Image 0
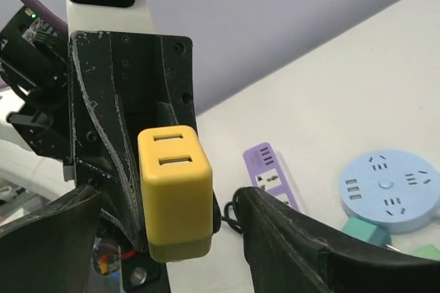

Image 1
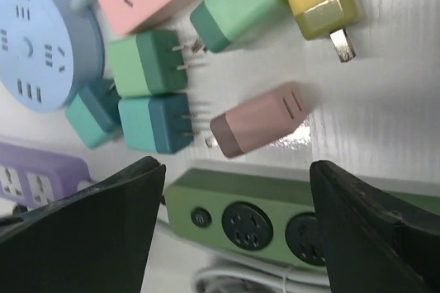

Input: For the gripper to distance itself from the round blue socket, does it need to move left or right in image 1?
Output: Right.
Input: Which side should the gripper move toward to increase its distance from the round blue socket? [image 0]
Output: Left.
